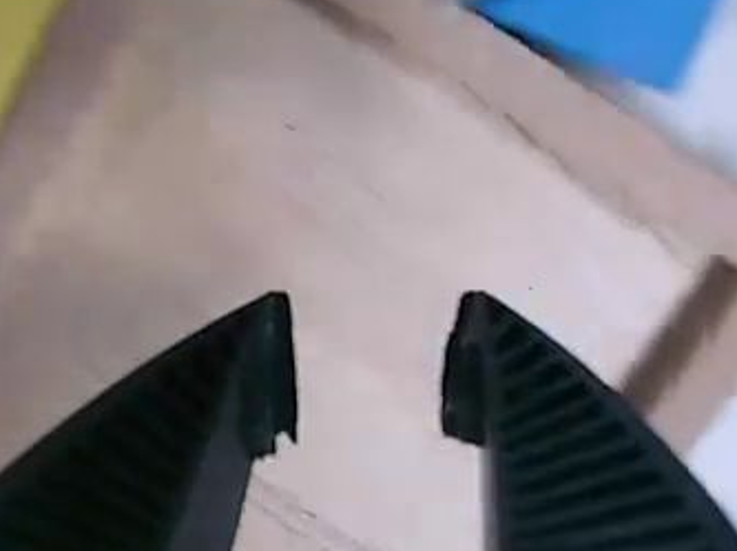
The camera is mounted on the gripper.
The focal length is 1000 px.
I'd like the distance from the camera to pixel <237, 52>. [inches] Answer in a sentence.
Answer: The distance from the camera to pixel <237, 52> is 6.0 inches.
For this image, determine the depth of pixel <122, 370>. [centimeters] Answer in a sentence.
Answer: Pixel <122, 370> is at a depth of 16.8 centimeters.
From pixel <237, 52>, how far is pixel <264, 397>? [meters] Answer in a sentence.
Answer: A straight line from pixel <237, 52> to pixel <264, 397> would be 0.059 meters long.
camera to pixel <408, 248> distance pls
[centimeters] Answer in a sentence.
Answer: Along the camera's viewing axis, pixel <408, 248> is 16.3 centimeters out.
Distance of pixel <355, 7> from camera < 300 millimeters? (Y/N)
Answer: Y
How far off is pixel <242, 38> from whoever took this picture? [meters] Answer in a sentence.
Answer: The distance from the camera to pixel <242, 38> is 0.150 meters.
